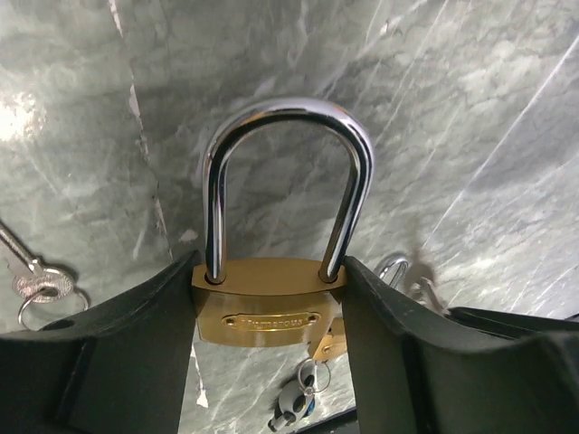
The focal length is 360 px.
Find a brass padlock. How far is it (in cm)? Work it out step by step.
Pixel: (272, 302)
Edge pixels: (205, 215), (353, 230)
Span in the image = sqrt((353 - 205)**2 + (230 - 215)**2) = 149 px
Real span ~ 4.5 cm
Depth = focal length * real span / span in the image = 360 * 4.5 / 149 = 10.9 cm
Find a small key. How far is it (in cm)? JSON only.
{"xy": [33, 276], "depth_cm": 12.7}
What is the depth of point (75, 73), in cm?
9.6
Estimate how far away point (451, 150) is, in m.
0.17
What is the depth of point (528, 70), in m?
0.16
